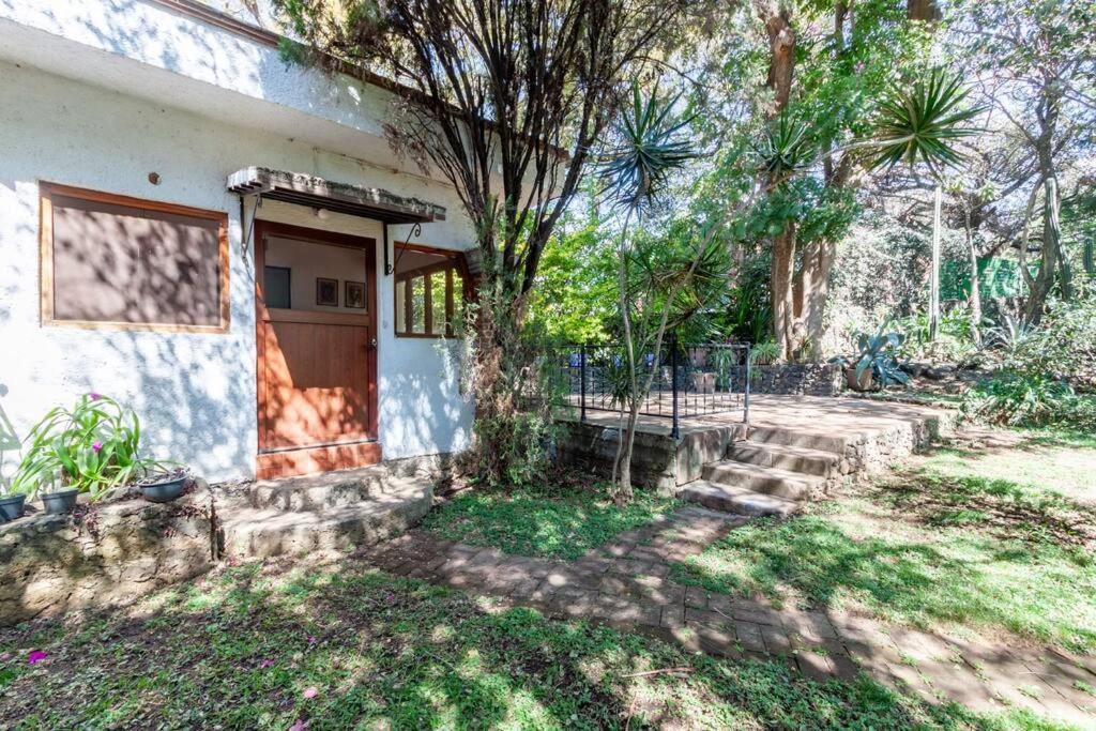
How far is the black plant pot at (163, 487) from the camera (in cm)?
313.5
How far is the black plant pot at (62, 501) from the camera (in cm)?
286.1
